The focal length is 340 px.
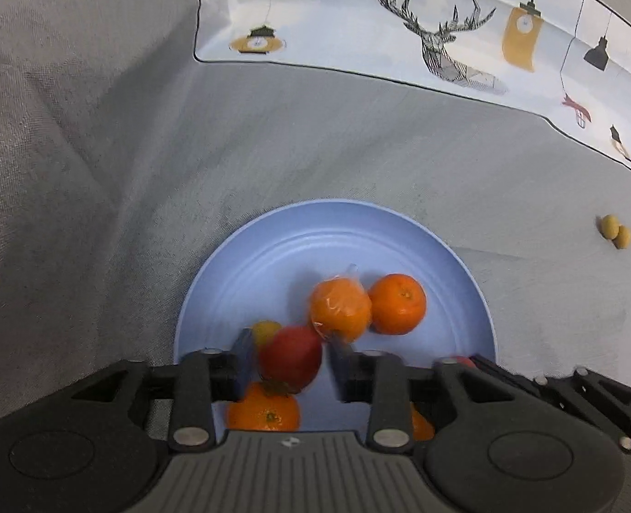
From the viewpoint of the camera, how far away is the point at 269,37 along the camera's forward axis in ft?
1.14

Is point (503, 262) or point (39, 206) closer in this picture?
point (39, 206)

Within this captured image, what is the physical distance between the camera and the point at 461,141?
307 millimetres

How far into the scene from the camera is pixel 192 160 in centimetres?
25.2

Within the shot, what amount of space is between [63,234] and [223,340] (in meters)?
0.12

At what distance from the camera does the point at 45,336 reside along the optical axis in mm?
144

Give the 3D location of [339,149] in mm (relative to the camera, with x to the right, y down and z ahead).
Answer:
(21, -90, 276)

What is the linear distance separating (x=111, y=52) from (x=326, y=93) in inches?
8.15

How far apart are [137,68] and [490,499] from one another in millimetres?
275

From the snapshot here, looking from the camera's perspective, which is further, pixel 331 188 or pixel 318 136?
pixel 318 136

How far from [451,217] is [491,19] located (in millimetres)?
369

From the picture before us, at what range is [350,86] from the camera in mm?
320

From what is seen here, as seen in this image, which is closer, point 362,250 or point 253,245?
point 253,245

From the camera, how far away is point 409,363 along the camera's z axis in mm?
203

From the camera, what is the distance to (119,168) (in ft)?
0.69

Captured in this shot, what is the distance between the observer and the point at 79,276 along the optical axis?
0.588 feet

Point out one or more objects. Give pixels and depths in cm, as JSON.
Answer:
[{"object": "blurred red tomato", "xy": [292, 357], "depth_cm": 14.2}, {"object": "printed deer cloth", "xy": [441, 41], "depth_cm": 38.6}, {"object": "light blue plate", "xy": [303, 261], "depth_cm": 21.9}]

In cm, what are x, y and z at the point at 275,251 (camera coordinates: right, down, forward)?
(-2.5, -0.3, 21.5)
